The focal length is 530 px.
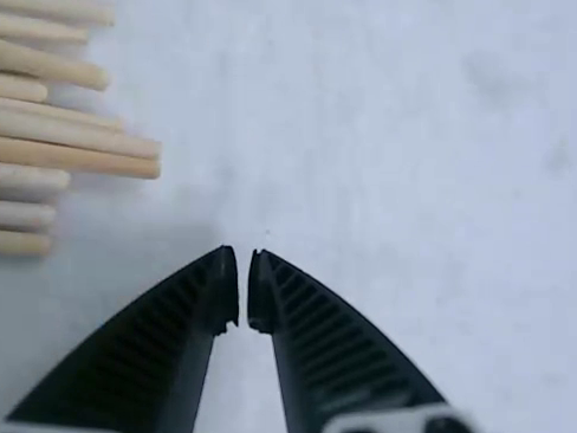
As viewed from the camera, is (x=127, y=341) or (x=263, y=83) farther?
(x=263, y=83)

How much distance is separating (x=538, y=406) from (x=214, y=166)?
0.455ft

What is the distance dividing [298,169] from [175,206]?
4.0 centimetres

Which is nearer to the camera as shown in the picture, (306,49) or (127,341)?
(127,341)

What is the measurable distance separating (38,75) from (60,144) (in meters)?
0.020

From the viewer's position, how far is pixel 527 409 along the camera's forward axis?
188mm

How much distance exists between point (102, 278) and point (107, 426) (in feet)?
0.236

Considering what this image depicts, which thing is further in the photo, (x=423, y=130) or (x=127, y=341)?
(x=423, y=130)

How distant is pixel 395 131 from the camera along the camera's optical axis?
0.590 feet

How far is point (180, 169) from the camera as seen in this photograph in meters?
0.156

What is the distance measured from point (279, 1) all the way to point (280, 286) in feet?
0.322

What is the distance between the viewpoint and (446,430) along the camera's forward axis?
0.263 ft

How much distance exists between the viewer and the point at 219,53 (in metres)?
0.162

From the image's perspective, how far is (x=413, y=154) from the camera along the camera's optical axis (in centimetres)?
18.1

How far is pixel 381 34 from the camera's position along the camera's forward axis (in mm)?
180

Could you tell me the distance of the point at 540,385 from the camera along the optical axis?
190mm

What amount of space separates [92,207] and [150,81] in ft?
0.132

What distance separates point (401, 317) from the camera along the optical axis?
176 mm

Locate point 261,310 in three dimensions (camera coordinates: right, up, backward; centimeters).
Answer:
(-0.6, -2.2, -12.4)

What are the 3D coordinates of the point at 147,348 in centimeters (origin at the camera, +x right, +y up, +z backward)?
(-2.6, -2.4, -9.8)

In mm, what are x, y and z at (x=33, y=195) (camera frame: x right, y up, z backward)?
(-67, 5, -140)
